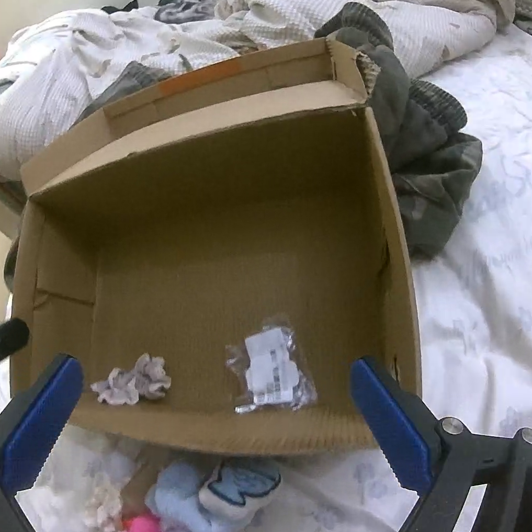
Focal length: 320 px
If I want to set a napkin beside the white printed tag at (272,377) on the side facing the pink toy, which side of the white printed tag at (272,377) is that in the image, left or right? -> Left
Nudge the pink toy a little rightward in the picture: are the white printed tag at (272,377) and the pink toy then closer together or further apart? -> Closer together
